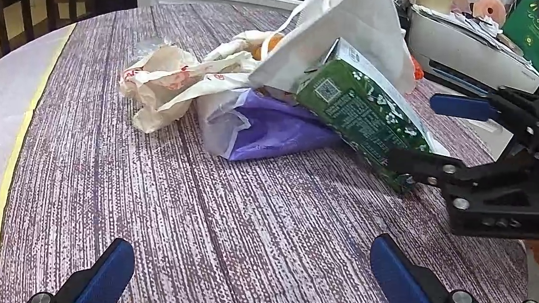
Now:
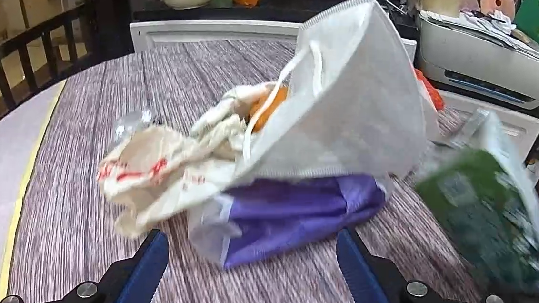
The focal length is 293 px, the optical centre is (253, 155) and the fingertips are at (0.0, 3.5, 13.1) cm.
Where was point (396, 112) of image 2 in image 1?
[379, 44]
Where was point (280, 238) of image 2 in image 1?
[280, 139]
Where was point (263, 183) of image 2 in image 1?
[270, 92]
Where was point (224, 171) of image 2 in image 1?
[240, 75]
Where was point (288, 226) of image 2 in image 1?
[287, 129]
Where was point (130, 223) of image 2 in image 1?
[148, 117]
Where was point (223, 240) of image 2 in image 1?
[232, 132]
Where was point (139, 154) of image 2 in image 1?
[162, 65]
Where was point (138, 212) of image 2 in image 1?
[159, 105]
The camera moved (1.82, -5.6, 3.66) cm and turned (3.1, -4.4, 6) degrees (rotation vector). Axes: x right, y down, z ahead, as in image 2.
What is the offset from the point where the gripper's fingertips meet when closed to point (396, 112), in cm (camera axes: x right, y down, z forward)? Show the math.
In image 1: (379, 44)
Lens distortion: too large to triangulate
Depth by eye ≈ 13.7 cm
Right of the camera ≈ 7.4 cm
Down from the camera ≈ -2.3 cm
Offset = (right, down, depth) − fingertips = (7.4, -2.3, 13.7) − (0.0, 3.5, 13.1) = (7.4, -5.8, 0.6) cm
Between the fingers? no
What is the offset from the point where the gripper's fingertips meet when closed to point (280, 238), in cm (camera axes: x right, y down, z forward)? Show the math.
In image 1: (280, 139)
Lens distortion: small
Corrected for the turn = (280, 139) rotated by (-3.1, 4.4, -6) degrees = (302, 151)
Disparity in y = 151 − 238 = -87 px
Pixels from centre = 151 − 155 = -4 px
Depth = (focal length × move down − pixels from centre × move ahead) ÷ disparity = (293 × (-5.6) − (-4) × 3.66) ÷ (-87) = (-1640.8 − (-14.64)) ÷ (-87) = -1626.16 ÷ (-87) = 18.7 cm
Right of the camera ≈ 1.8 cm
Down from the camera ≈ 5.5 cm
Offset = (right, down, depth) − fingertips = (1.8, 5.5, 18.7) − (0.0, 3.5, 13.1) = (1.8, 2.0, 5.6) cm
Between the fingers? no
